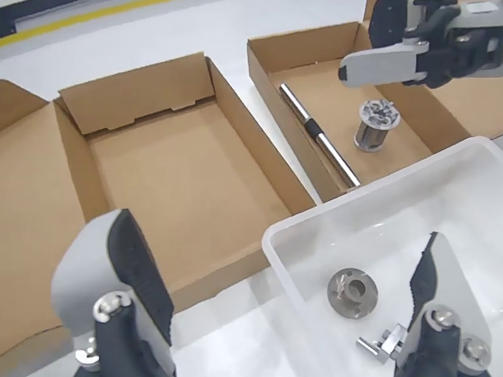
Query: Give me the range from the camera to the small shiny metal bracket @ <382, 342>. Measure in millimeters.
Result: about 305mm
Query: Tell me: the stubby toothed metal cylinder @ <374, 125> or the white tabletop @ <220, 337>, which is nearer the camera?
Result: the white tabletop
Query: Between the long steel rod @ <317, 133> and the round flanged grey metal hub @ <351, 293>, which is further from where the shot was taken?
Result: the long steel rod
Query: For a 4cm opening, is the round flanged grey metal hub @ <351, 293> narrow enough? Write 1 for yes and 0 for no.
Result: 0
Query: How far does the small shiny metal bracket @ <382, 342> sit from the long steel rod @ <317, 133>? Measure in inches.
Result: about 11.3in
